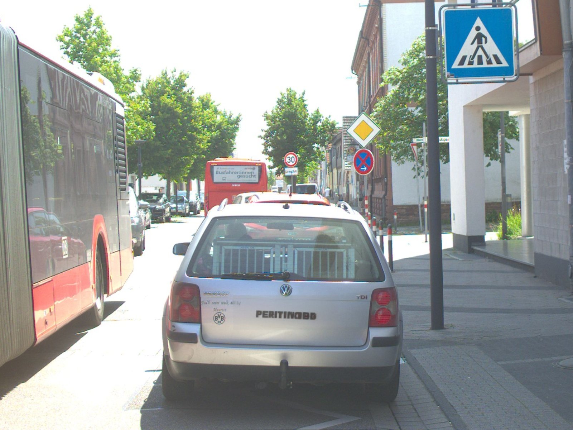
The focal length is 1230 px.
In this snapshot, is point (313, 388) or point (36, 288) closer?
point (313, 388)

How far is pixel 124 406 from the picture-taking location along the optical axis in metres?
9.02

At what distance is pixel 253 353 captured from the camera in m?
8.02

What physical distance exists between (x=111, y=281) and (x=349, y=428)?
7228 mm

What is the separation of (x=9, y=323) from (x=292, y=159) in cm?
4076

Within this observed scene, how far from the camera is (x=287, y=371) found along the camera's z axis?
7.93 meters

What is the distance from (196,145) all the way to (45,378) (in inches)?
2495

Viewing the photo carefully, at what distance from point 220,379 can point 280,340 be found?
46 cm

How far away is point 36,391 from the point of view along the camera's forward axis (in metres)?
9.72

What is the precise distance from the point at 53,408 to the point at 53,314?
1.73m

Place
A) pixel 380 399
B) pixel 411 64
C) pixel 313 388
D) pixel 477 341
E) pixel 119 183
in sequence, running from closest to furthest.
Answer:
pixel 313 388
pixel 380 399
pixel 477 341
pixel 119 183
pixel 411 64

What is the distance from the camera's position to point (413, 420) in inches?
337

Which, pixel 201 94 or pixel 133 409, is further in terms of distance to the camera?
pixel 201 94

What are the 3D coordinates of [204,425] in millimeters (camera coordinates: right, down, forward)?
(-546, 1391, 8172)

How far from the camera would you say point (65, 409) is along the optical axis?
896 cm

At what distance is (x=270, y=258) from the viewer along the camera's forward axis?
8627 millimetres

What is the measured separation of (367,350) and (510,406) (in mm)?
1359

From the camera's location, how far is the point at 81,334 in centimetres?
1367

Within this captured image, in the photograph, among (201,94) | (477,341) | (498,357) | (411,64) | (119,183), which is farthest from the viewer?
(201,94)

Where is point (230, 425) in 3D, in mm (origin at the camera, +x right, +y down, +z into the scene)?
(-377, 1396, 8217)

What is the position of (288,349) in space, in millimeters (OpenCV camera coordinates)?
(10, 871, 8011)

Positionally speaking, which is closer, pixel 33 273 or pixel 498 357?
pixel 33 273

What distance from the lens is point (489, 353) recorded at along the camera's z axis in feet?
37.2
